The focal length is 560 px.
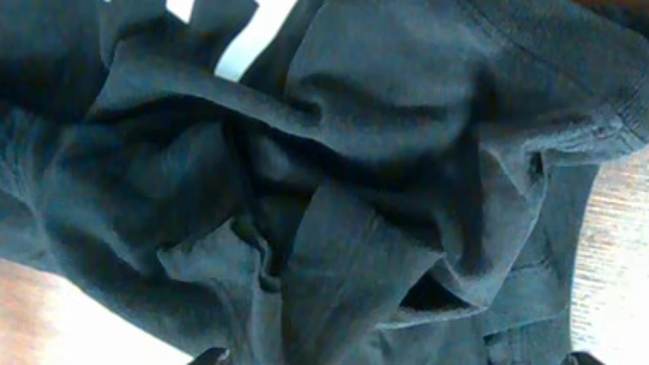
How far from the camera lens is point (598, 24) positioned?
0.14m

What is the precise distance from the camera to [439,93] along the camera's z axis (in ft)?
0.55

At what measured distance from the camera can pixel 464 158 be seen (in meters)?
0.17

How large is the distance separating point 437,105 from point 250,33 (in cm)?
7.4

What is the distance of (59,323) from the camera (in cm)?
36.5

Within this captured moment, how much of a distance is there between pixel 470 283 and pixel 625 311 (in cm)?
8.4

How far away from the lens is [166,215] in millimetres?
222

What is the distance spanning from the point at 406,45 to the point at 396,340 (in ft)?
0.38

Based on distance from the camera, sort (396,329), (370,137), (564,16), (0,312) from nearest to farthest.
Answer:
(564,16)
(370,137)
(396,329)
(0,312)

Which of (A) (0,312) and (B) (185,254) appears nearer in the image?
(B) (185,254)

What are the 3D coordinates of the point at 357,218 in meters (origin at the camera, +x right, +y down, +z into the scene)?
(0.011, 0.012, 0.181)

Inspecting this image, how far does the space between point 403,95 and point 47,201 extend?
0.504 ft

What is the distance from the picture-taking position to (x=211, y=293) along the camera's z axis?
0.22 meters

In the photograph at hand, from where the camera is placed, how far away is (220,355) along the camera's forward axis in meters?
0.09

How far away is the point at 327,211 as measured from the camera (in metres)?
0.18

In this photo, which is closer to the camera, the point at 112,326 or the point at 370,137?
the point at 370,137

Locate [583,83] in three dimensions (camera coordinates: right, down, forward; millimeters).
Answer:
(70, -27, 143)

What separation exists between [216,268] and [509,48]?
0.427 ft

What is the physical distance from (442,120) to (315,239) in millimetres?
57

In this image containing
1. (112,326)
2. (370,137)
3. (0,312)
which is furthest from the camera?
(0,312)

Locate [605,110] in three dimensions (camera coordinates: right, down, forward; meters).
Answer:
(0.076, -0.019, 0.141)

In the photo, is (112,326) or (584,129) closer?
(584,129)

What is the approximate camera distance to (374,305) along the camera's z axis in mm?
180
